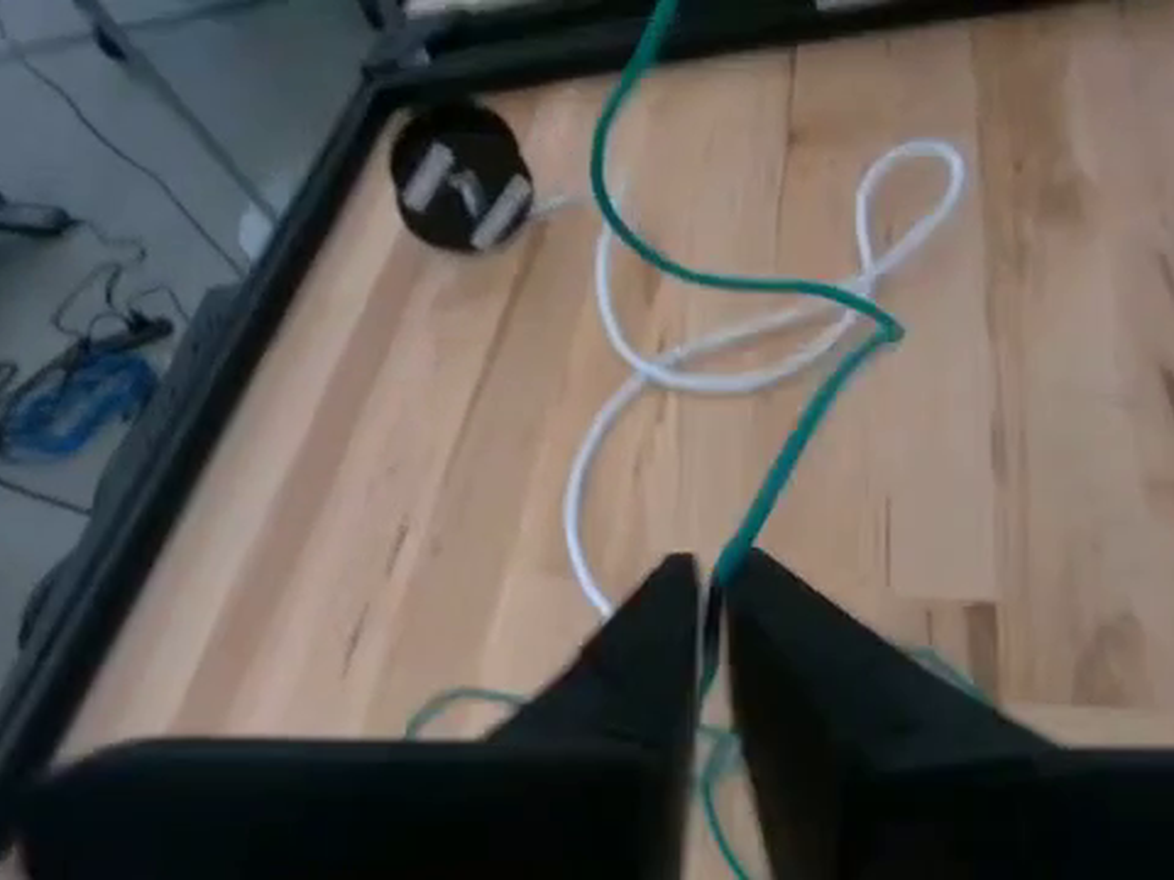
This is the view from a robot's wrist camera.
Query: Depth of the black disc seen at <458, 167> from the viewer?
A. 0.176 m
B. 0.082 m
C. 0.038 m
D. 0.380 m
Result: D
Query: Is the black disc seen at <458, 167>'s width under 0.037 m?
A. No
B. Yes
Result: A
